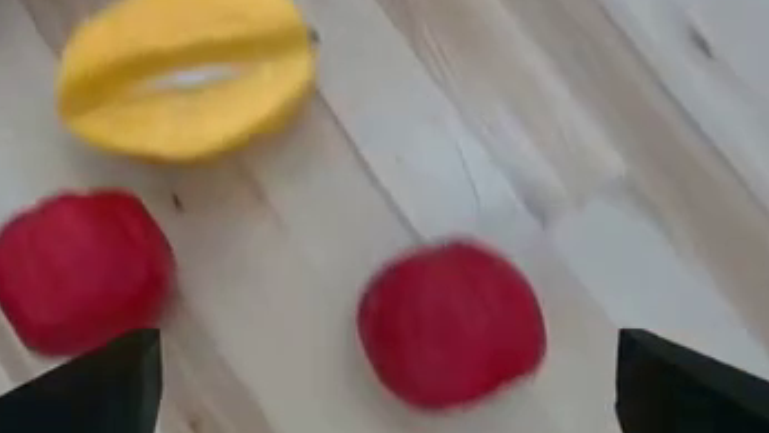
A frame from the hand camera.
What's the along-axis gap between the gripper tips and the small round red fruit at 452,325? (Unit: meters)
It's 0.115 m.
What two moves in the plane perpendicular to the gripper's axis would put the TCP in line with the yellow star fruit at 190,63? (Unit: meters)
It's 0.060 m left and 0.021 m up in the gripper's frame.
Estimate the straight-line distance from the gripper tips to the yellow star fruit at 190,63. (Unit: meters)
0.189 m.
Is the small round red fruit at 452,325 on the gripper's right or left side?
I'd say right.
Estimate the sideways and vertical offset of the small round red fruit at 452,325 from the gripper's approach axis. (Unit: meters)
Go 0.032 m right and 0.056 m down.
